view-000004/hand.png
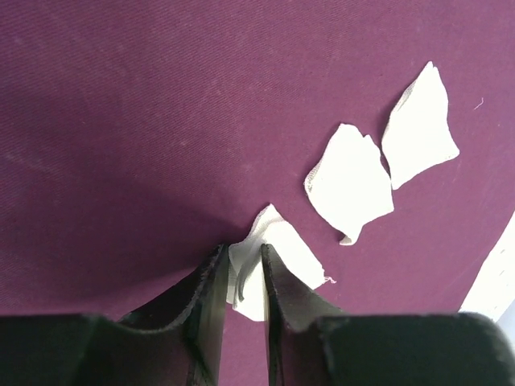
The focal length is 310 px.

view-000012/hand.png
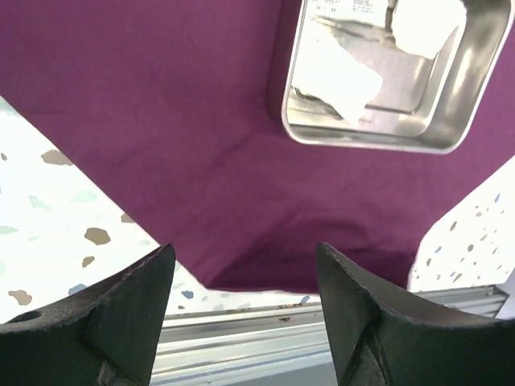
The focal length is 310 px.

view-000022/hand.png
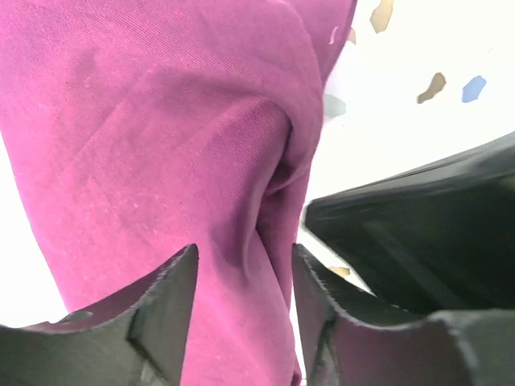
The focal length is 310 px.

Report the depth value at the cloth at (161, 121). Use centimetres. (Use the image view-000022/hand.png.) That's 15.0 cm.
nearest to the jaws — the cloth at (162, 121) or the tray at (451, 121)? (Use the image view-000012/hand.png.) closer: the cloth
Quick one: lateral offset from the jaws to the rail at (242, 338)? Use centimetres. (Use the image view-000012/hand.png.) About 1.7 cm to the left, I think.
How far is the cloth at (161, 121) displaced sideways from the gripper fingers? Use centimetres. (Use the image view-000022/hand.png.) Best guess: 4.0 cm to the left.
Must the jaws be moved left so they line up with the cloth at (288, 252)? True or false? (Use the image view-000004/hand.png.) False
